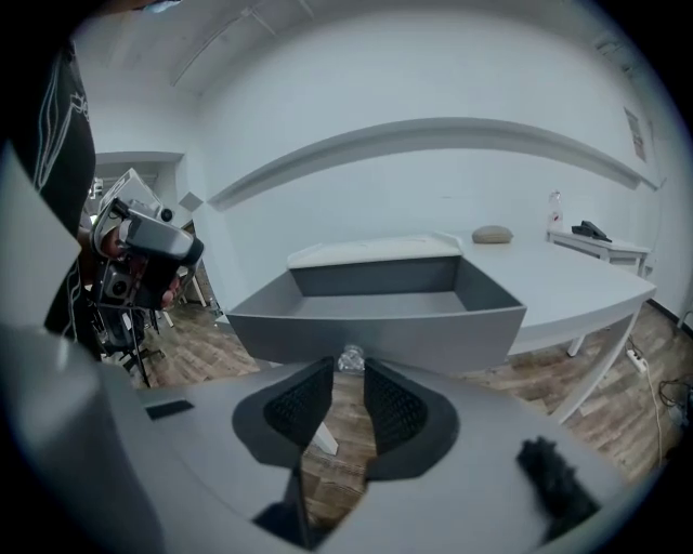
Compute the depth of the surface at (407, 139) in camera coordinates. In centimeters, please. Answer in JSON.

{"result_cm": 85.2}

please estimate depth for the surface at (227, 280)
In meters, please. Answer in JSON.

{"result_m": 1.830}

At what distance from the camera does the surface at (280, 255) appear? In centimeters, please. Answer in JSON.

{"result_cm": 144.6}

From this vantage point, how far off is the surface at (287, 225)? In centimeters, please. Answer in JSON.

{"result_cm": 131.7}

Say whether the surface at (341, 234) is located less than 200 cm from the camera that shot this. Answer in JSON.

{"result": true}

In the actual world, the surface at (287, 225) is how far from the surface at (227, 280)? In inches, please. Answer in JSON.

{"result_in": 49.1}

